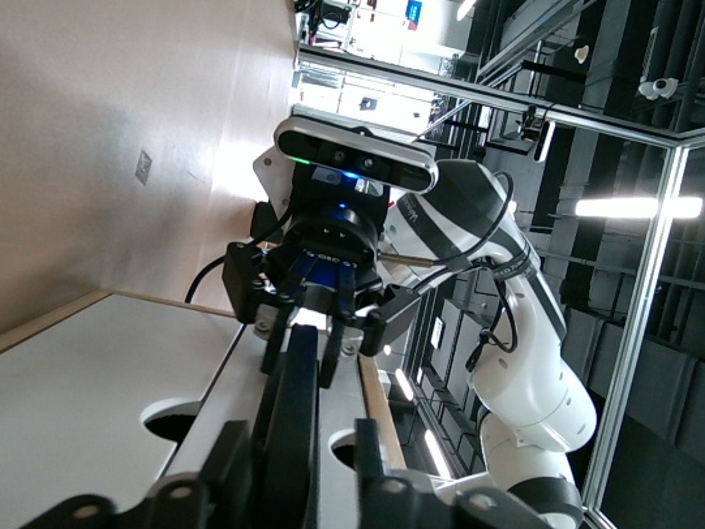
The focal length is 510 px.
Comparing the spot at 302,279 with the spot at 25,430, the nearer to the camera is the spot at 25,430.
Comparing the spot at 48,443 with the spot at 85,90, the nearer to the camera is the spot at 48,443.
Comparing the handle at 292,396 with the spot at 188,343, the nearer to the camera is the handle at 292,396.
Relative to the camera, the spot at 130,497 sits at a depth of 16.8 cm.
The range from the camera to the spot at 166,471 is 18.8 cm.
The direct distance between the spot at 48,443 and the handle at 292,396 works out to 9.5 cm.
